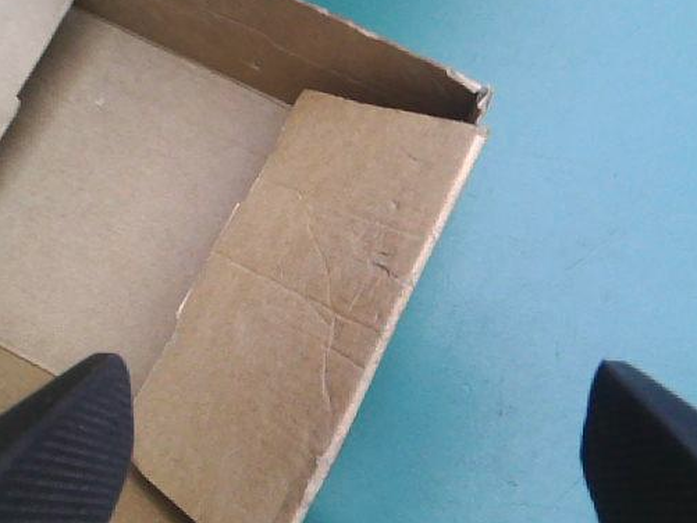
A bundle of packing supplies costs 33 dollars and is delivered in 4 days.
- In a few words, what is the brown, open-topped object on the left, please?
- A cardboard box
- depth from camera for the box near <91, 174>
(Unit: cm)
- About 36.5 centimetres
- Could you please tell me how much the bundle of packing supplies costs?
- The bundle of packing supplies costs 33 dollars.
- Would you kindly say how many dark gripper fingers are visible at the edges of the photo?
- There are two dark gripper fingers visible.
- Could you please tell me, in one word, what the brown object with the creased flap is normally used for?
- Storage
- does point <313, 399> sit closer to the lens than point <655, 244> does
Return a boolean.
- True
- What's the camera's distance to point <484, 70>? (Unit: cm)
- About 35.7 centimetres
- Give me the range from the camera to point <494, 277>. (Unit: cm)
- About 34.7 centimetres
